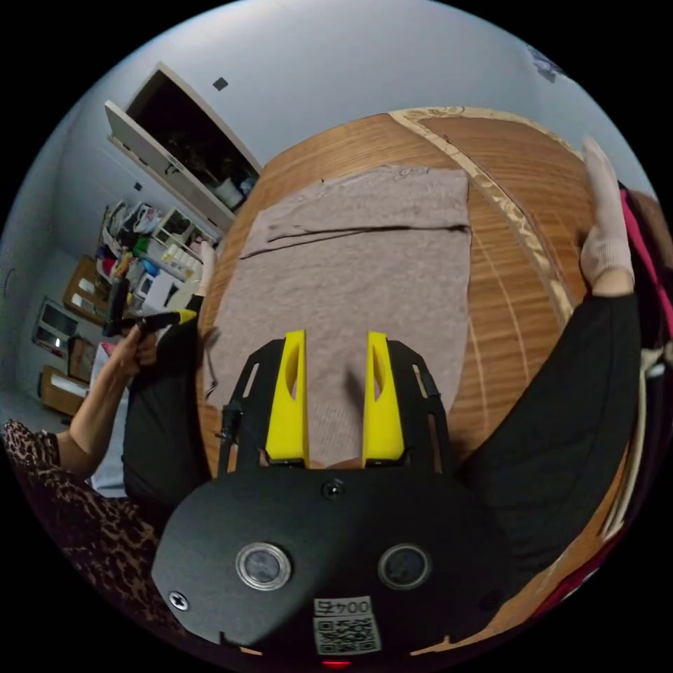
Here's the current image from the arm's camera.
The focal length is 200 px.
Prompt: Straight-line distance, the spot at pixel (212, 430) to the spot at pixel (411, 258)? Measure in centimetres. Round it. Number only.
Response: 53

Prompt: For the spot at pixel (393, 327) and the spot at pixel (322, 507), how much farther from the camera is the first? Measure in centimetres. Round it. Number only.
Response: 23

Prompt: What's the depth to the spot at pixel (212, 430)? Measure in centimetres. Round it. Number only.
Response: 37

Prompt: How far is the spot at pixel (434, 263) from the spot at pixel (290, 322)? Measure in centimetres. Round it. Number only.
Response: 27

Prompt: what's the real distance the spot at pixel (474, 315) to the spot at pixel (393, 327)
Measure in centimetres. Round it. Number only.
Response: 12

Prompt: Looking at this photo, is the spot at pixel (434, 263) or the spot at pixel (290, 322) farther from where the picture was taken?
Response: spot at pixel (290, 322)

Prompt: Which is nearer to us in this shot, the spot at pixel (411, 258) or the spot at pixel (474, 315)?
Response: spot at pixel (474, 315)

